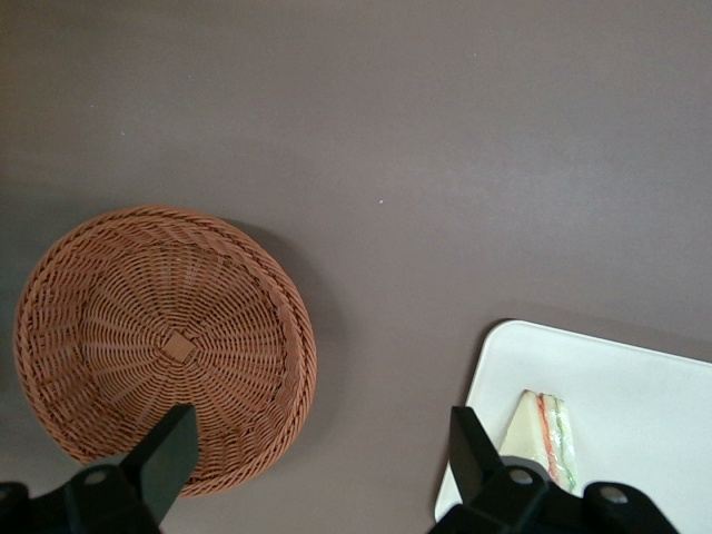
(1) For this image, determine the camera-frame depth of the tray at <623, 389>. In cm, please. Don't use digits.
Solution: forty-six centimetres
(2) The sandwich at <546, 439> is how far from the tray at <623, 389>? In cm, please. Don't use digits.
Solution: eleven centimetres
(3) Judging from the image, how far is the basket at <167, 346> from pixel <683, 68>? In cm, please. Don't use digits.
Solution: fifty-eight centimetres
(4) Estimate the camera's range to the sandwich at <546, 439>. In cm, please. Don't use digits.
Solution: forty-four centimetres
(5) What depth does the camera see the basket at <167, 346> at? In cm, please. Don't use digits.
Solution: forty-five centimetres
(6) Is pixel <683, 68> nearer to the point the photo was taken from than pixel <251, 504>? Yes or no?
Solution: yes
